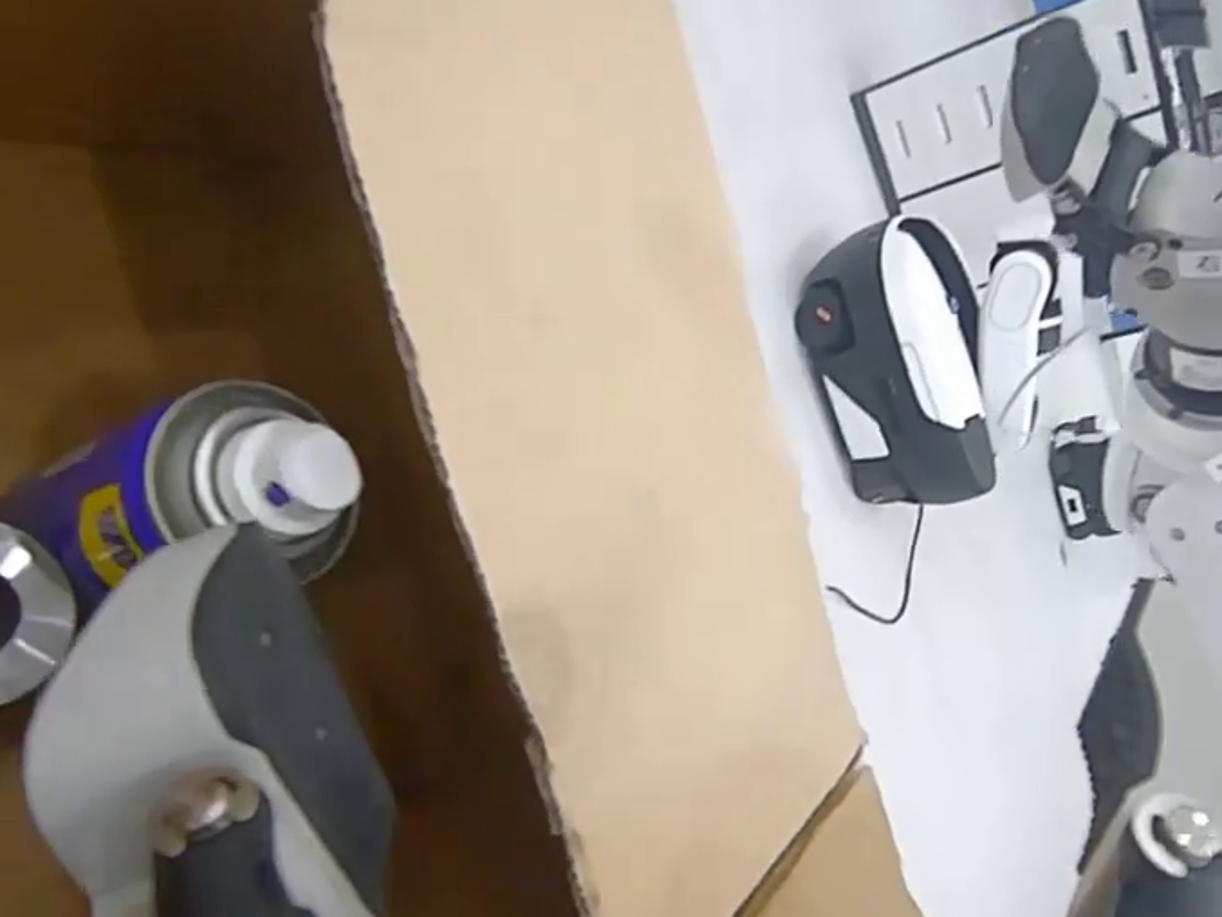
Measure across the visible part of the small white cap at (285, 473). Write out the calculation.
Physical size: about 2.5 cm
Opposite edges: (226, 447), (353, 504)
Apparent size = sqrt((353 - 226)^2 + (504 - 447)^2) = 139 px
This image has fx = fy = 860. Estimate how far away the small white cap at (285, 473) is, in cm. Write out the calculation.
Distance from the camera = focal length * physical size / apparent size = 860 * 2.5 / 139 = 15.5 cm
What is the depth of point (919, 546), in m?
2.66
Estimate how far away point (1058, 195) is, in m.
0.28
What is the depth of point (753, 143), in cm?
209.6
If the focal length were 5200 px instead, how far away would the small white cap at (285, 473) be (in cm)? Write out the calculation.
Distance from the camera = focal length * physical size / apparent size = 5200 * 2.5 / 139 = 93.5 cm
